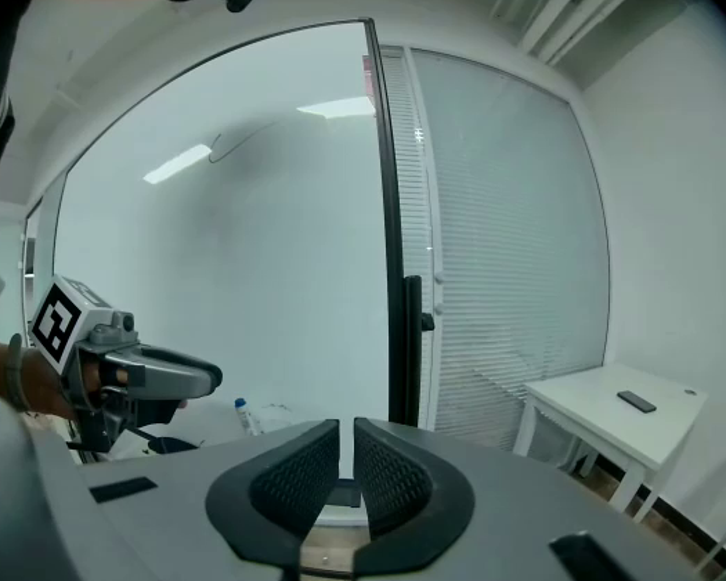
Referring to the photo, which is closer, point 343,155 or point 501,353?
point 343,155

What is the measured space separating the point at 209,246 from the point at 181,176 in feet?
0.53

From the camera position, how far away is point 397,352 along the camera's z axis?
0.26 metres

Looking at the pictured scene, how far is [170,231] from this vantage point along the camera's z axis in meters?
0.27

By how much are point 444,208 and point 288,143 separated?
26.79 inches

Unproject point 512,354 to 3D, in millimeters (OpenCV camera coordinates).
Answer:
(658, 266, 781)

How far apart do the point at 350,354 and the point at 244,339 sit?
15.6 centimetres

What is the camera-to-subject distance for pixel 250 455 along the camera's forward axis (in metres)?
0.05

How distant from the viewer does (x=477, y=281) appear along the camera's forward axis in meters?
0.79

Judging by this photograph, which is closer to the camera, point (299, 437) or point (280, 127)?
point (299, 437)

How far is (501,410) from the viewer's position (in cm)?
77.8

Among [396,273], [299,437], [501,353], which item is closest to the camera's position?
[299,437]

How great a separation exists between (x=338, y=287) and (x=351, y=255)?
4.4 centimetres

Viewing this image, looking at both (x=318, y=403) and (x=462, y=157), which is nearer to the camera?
(x=318, y=403)

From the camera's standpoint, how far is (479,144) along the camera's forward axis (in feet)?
2.58

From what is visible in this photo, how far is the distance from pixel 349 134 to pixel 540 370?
1154 millimetres

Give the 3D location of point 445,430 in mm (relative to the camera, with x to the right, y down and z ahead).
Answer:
(386, 629, 793)

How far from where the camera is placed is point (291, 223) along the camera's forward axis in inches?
10.57

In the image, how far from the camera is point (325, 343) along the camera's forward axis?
26.4 centimetres

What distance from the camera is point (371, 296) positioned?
10.33 inches

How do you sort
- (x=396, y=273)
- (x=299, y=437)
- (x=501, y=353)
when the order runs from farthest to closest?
1. (x=501, y=353)
2. (x=396, y=273)
3. (x=299, y=437)

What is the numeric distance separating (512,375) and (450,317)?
422 mm

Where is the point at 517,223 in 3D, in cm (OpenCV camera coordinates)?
(66.8, -30.3, 78.5)
